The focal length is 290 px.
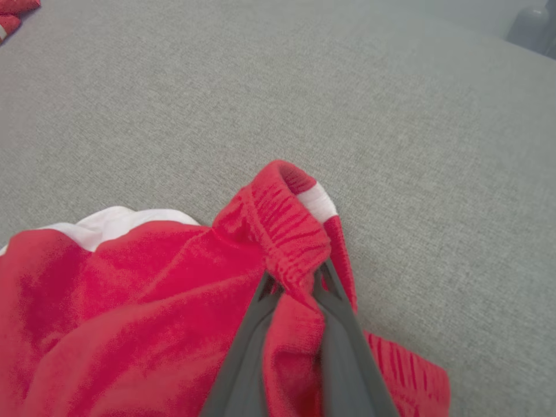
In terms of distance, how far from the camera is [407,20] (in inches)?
8.49

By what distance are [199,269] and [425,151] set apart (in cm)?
13.8

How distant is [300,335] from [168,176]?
0.489ft

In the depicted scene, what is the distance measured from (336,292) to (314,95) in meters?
0.150

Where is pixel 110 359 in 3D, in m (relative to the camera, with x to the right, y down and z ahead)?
(-0.063, 0.056, 0.104)

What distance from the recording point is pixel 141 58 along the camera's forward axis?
24.2cm

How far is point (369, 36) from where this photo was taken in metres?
0.214

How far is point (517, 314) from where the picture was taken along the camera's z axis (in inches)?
4.59

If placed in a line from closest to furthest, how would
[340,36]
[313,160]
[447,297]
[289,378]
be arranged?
[289,378], [447,297], [313,160], [340,36]

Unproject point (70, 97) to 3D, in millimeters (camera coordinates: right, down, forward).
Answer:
(-164, -88, 238)

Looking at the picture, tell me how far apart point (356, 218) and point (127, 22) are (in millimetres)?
276

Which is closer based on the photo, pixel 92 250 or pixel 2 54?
pixel 92 250

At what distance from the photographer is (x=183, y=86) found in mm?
217

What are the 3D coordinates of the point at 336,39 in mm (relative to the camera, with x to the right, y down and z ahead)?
(43, -125, 217)

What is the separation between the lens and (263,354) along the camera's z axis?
61mm

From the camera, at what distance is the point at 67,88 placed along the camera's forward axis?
24.4cm

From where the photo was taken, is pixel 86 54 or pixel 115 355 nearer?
pixel 115 355

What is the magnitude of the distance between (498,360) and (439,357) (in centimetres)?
2.5

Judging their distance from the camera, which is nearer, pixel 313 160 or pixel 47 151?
pixel 313 160

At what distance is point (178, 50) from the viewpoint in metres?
0.238

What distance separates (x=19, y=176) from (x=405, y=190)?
26.5 cm

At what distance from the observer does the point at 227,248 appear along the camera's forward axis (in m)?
0.129

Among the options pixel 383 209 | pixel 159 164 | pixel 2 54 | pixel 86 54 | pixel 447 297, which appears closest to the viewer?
pixel 447 297
